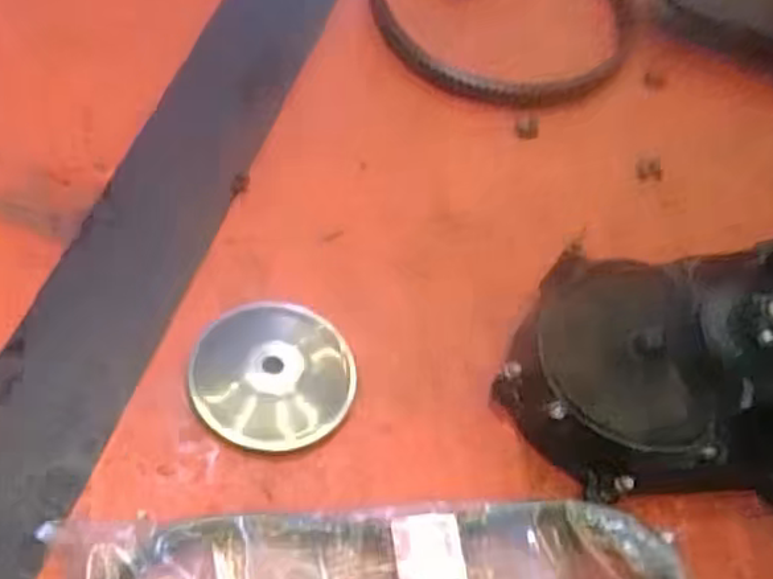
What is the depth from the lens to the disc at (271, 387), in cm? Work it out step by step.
Edges: (186, 377), (357, 377)
Actual span across the line of sight ~ 11.7 cm
Span in pixels = 357 - 186 = 171 px
Focal length ~ 830 px
Distance from the camera = focal length * actual span / span in pixels = 830 * 11.7 / 171 = 56.8 cm
